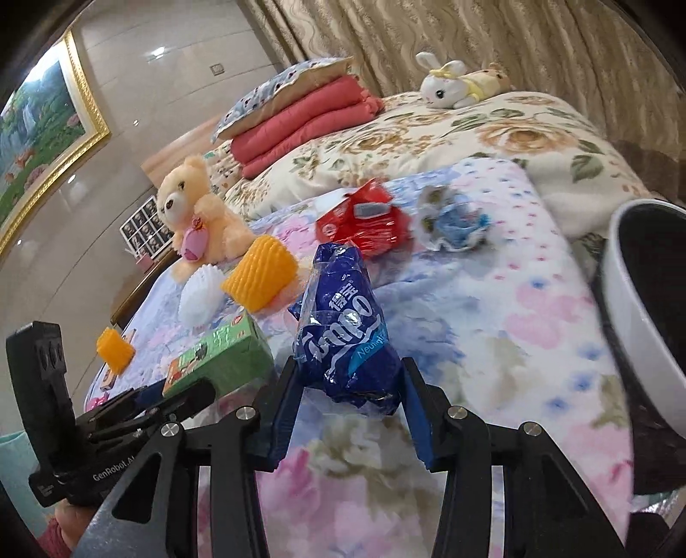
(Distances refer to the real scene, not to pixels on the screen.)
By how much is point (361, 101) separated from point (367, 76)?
72.2cm

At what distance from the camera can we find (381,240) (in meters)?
0.228

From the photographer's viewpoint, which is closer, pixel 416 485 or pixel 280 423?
pixel 280 423

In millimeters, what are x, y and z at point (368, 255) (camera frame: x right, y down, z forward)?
(17, -34, 225)

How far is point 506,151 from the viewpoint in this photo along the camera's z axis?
1.020 ft

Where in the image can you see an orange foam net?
(261,270)

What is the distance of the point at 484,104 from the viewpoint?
456 mm

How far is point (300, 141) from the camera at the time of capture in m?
0.786

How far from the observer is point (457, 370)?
14.4 centimetres

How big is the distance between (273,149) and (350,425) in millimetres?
960

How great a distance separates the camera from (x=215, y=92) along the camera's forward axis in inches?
43.43

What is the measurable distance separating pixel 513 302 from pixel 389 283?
106 millimetres

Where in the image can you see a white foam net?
(199, 296)

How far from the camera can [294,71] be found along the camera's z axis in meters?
0.648

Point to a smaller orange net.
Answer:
[114,348]

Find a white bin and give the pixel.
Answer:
(634,343)

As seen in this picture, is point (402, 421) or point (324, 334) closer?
point (324, 334)

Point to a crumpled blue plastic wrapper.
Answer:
(343,326)

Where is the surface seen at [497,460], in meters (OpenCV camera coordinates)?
(0.047, 0.052, 0.062)

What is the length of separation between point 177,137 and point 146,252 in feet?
2.255

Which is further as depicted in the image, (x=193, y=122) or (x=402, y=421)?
(x=193, y=122)

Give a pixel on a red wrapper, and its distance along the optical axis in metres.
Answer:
(359, 219), 0.223 metres

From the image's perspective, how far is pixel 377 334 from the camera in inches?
4.42
